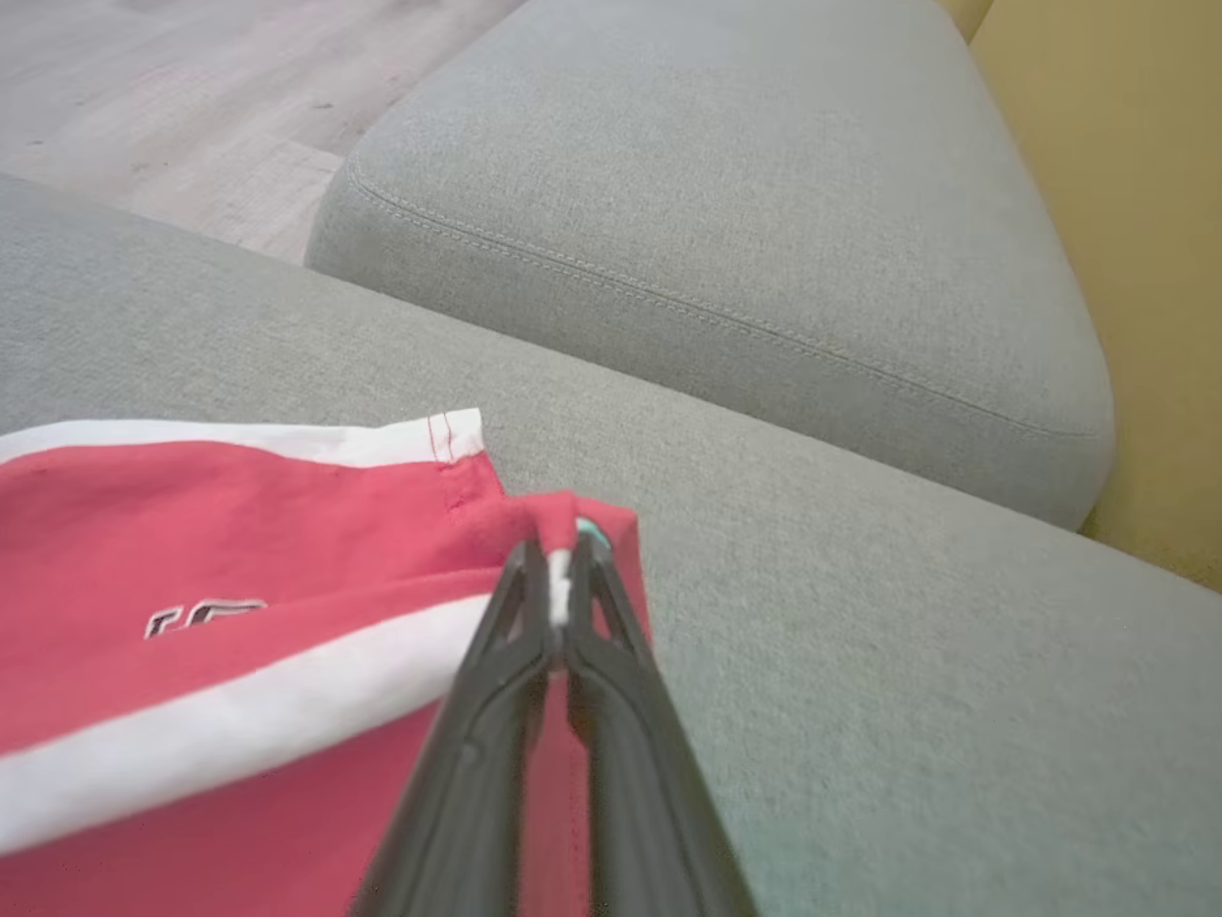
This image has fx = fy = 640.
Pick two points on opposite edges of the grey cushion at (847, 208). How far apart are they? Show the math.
Physical size ≈ 50.3 cm
Edges: (442, 70), (1076, 287)
Apparent size = √((1076 - 442)² + (287 - 70)²) = 670 px
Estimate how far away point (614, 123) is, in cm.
44.8
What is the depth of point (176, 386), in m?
0.216
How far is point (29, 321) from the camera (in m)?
0.225
